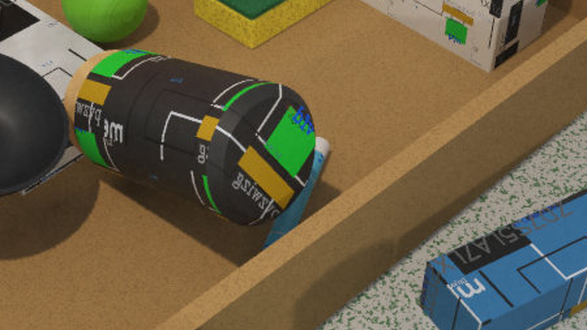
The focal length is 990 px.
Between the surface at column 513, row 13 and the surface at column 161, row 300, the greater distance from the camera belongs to the surface at column 513, row 13.
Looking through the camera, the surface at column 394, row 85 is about sixty-eight centimetres away.
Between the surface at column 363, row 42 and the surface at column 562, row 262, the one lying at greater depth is the surface at column 363, row 42.
